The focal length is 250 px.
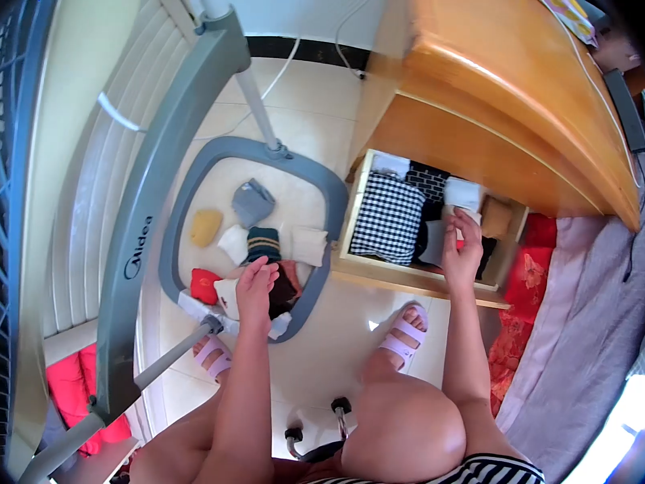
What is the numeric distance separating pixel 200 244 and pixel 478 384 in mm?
626

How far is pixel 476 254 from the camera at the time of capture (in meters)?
0.34

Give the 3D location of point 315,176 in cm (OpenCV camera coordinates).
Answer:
(-1.5, -14.9, 55.5)

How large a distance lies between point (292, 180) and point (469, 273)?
43.6 cm

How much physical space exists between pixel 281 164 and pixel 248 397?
18.87 inches

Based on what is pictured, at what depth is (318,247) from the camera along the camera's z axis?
54.4 centimetres

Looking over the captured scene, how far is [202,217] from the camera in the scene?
535 millimetres

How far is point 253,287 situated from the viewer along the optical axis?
38.4 cm

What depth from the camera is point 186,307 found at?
1.769 feet

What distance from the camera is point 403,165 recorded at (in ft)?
1.46

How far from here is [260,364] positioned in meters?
0.33

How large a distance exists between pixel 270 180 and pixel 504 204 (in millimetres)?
581

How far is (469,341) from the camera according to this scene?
0.32 metres

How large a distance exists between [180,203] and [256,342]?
402 mm

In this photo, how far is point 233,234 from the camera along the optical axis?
548 mm

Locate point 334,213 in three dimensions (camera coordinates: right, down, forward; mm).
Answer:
(27, -65, 562)

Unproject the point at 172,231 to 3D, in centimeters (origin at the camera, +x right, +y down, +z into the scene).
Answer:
(-37.3, -2.7, 53.9)
